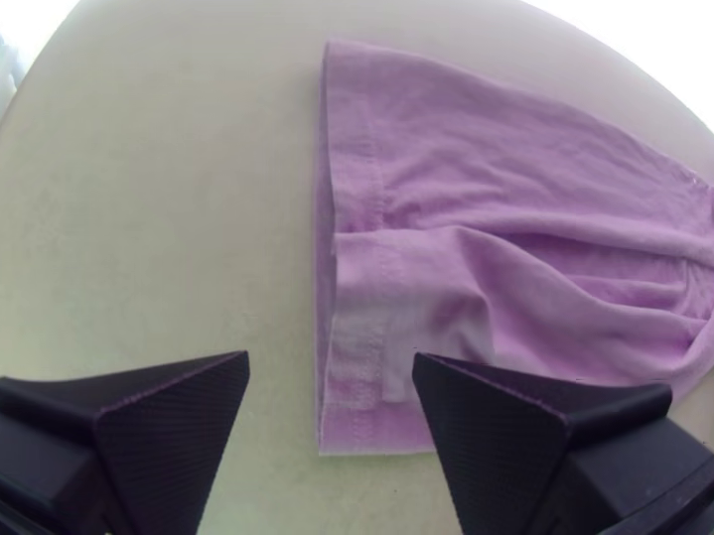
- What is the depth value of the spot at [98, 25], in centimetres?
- approximately 18.0 centimetres
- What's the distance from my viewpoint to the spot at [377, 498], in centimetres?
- approximately 13.6 centimetres
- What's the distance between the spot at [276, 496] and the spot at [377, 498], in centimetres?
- approximately 4.8 centimetres
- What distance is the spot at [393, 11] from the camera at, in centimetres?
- approximately 21.8 centimetres
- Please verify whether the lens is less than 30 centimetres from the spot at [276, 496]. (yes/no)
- yes
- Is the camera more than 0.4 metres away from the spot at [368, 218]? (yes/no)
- no
